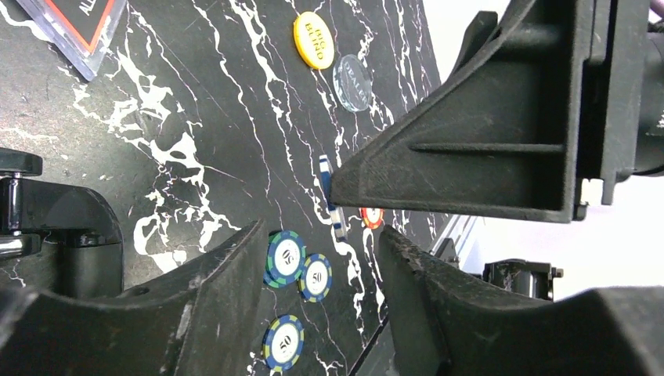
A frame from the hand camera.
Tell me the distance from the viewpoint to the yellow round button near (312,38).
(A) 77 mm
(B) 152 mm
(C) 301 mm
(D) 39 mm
(C)

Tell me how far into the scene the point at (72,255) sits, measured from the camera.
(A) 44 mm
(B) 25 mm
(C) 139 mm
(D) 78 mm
(C)

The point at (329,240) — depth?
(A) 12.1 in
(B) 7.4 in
(A)

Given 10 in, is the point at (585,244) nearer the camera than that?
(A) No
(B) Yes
(A)

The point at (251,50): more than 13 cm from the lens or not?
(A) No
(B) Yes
(B)

